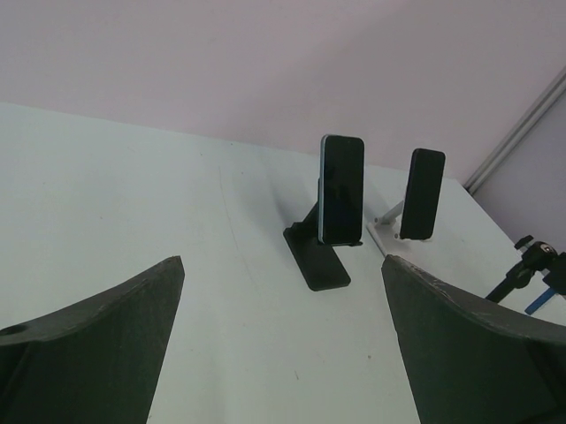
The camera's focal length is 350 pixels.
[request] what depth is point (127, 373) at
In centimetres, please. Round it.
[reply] roughly 10 centimetres
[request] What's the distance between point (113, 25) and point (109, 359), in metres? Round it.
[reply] roughly 0.56 metres
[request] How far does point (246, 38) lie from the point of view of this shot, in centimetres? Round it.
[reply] roughly 56 centimetres
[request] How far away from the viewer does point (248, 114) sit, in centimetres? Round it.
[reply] roughly 66 centimetres
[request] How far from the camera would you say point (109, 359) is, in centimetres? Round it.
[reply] roughly 9 centimetres
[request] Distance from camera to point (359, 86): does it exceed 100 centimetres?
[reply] no
